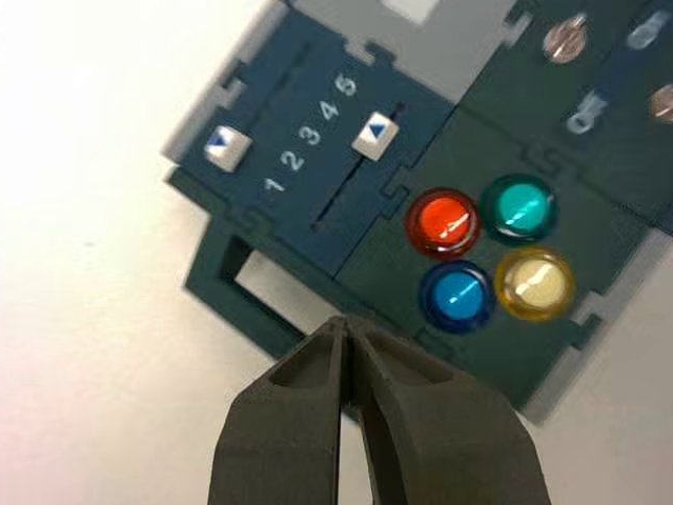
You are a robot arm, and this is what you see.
Question: How far from the camera would you say the spot at column 668, row 460 is, in m?
Answer: 0.222 meters

Question: Give me the range from the camera to the spot at column 340, row 121. [m]
Answer: 0.224 meters

Question: How far are the spot at column 400, row 385 and the spot at column 441, row 39 from each other, in m?
Answer: 0.189 meters

